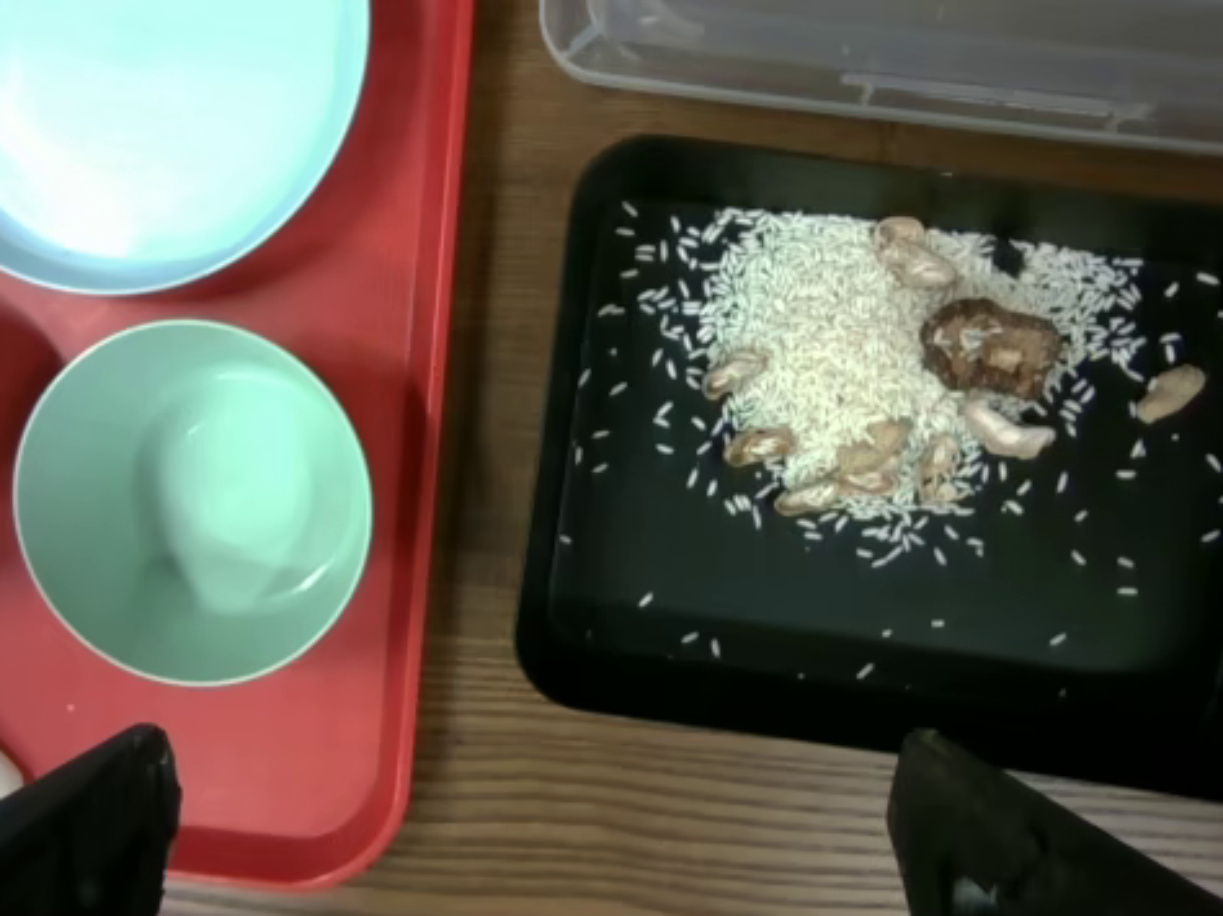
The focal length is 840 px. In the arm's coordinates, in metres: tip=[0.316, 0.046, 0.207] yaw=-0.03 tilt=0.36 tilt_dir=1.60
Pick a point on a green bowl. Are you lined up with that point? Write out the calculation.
Green bowl: at (192, 488)
Where the gripper would land: (545, 519)
Offset right in the picture ~ -0.133 m
Offset up in the picture ~ 0.007 m
Picture right, in the arm's axes = (cos(yaw), sin(yaw)) = (cos(-0.03), sin(-0.03)) = (1.000, -0.030)
Picture up, in the arm's axes = (-sin(yaw), cos(yaw)) = (0.030, 1.000)
Move = offset right * picture right + offset up * picture up = -0.133 * (1.000, -0.030) + 0.007 * (0.030, 1.000) = (-0.133, 0.011) m
New position = tip + move = (0.316, 0.046) + (-0.133, 0.011) = (0.183, 0.057) m
Length of the move = sqrt((-0.133)**2 + 0.011**2) = 0.133 m
Lined up (within 0.02 m)? 0.133 >= 0.02, so no
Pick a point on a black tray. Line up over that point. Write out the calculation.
Black tray: at (1190, 697)
Where the gripper would land: (545, 519)
Offset right in the picture ~ 0.235 m
Offset up in the picture ~ -0.063 m
Picture right, in the arm's axes = (cos(yaw), sin(yaw)) = (cos(-0.03), sin(-0.03)) = (1.000, -0.030)
Picture up, in the arm's axes = (-sin(yaw), cos(yaw)) = (0.030, 1.000)
Move = offset right * picture right + offset up * picture up = 0.235 * (1.000, -0.030) + (-0.063) * (0.030, 1.000) = (0.233, -0.070) m
New position = tip + move = (0.316, 0.046) + (0.233, -0.070) = (0.549, -0.024) m
Length of the move = sqrt(0.233**2 + (-0.070)**2) = 0.243 m
Already lined up (within 0.02 m)? 0.243 >= 0.02, so no
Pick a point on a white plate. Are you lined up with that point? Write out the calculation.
White plate: at (107, 132)
Where the gripper would land: (545, 519)
Offset right in the picture ~ -0.161 m
Offset up in the picture ~ 0.137 m
Picture right, in the arm's axes = (cos(yaw), sin(yaw)) = (cos(-0.03), sin(-0.03)) = (1.000, -0.030)
Picture up, in the arm's axes = (-sin(yaw), cos(yaw)) = (0.030, 1.000)
Move = offset right * picture right + offset up * picture up = -0.161 * (1.000, -0.030) + 0.137 * (0.030, 1.000) = (-0.157, 0.142) m
New position = tip + move = (0.316, 0.046) + (-0.157, 0.142) = (0.159, 0.188) m
Length of the move = sqrt((-0.157)**2 + 0.142**2) = 0.212 m
Lined up (within 0.02 m)? 0.212 >= 0.02, so no
